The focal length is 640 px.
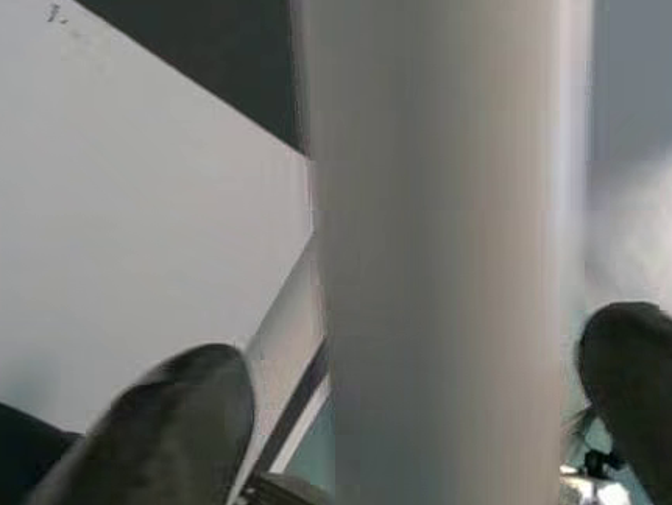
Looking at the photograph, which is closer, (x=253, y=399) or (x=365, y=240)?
(x=365, y=240)

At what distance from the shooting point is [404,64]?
0.225 ft

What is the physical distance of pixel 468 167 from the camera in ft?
0.231

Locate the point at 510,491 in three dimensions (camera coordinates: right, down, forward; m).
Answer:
(0.022, 0.030, 0.078)

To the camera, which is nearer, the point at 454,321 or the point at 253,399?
the point at 454,321

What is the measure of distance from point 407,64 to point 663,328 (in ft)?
0.167

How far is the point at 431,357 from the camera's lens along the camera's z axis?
76 mm

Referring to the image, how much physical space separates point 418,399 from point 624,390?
31 millimetres

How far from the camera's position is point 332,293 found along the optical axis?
0.082 m

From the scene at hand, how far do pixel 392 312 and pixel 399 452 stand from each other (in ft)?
0.060

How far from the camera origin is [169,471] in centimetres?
6.8

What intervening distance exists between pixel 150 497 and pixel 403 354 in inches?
1.27

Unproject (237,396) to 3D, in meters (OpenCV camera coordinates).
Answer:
(-0.014, 0.022, 0.095)

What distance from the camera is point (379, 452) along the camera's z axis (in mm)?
80

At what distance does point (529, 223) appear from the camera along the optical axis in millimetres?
73

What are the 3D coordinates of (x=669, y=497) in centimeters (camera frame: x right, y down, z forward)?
(4.1, 3.0, 7.5)

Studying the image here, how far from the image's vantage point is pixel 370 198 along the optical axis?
75 millimetres

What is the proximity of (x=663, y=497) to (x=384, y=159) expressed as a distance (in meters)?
0.055

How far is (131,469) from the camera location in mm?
64
